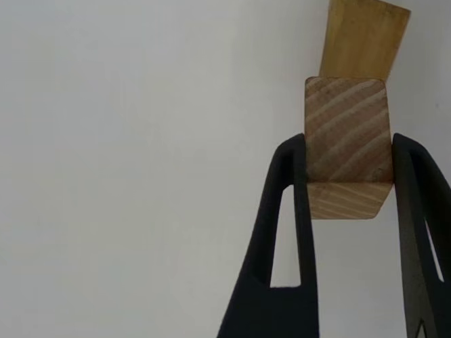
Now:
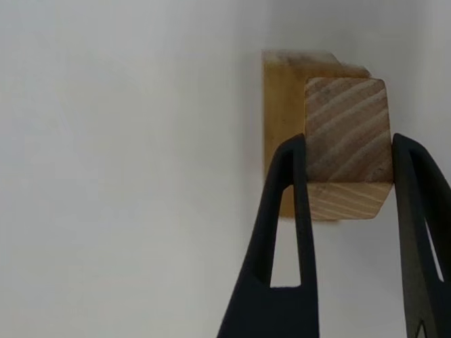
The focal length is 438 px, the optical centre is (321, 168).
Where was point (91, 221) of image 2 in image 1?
[179, 109]
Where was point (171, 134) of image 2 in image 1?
[252, 48]
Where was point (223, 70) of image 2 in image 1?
[300, 3]
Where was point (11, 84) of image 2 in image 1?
out of view
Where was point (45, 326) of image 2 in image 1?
[125, 192]
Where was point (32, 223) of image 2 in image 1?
[135, 103]
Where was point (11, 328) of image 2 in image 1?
[99, 189]
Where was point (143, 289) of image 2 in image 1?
[205, 174]
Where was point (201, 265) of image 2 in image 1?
[253, 161]
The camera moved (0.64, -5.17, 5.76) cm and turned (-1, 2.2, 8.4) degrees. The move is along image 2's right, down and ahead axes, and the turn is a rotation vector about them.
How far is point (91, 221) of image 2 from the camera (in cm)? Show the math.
Same point in image 1: (179, 109)
Lens distortion: small
Corrected for the turn = (179, 109) rotated by (1, -2.2, -8.4) degrees = (152, 123)
Disparity in y = 123 - 221 = -98 px
Pixels from centre = 123 - 168 = -45 px
Depth = (focal length · move down - pixels from centre · move ahead) / disparity = (438 · (-5.17) - (-45) · 5.76) / (-98) = (-2264.46 - (-259.2)) / (-98) = -2005.26 / (-98) = 20.5 cm
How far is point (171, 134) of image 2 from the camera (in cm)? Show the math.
Same point in image 1: (252, 48)
Lens distortion: small
Corrected for the turn = (252, 48) rotated by (1, -2.2, -8.4) degrees = (217, 52)
Disparity in y = 52 - 134 = -82 px
Pixels from centre = 52 - 168 = -116 px
Depth = (focal length · move down - pixels from centre · move ahead) / disparity = (438 · (-5.17) - (-116) · 5.76) / (-82) = (-2264.46 - (-668.16)) / (-82) = -1596.3 / (-82) = 19.5 cm
